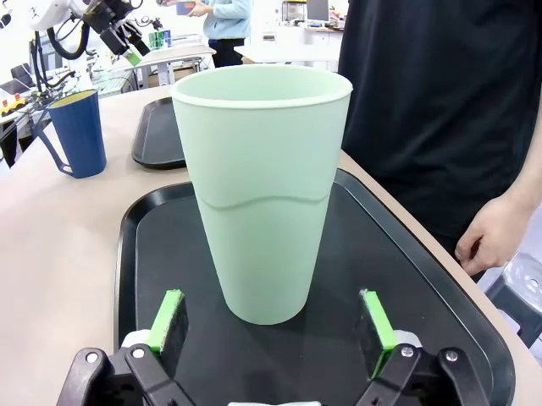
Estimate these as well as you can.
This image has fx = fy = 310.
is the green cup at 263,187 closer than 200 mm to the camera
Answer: yep
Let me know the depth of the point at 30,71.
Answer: Maybe 2503 mm.
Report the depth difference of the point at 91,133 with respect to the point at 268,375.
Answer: Looks like 185 mm.
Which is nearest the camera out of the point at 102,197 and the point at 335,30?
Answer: The nearer one is the point at 102,197.
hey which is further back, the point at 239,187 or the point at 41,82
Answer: The point at 41,82 is further.
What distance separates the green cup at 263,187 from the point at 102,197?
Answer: That's roughly 311 mm.
